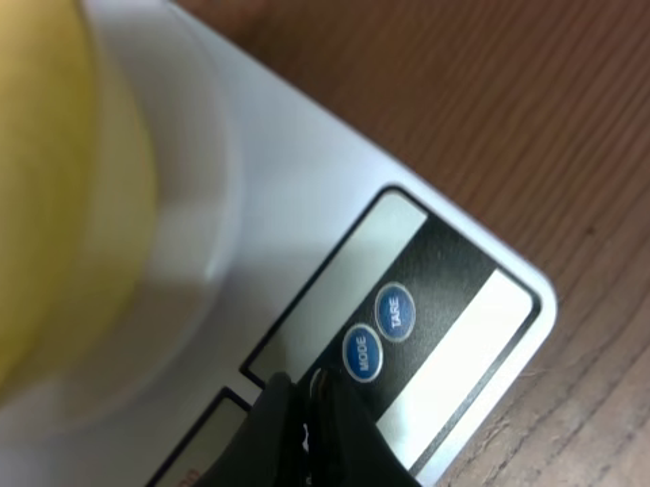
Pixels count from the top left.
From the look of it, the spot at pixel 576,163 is 14.2 cm from the camera.
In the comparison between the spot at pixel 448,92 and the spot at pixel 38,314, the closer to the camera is the spot at pixel 38,314.
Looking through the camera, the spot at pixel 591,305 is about 13.6 cm away.
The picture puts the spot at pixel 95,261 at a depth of 9.9 cm.
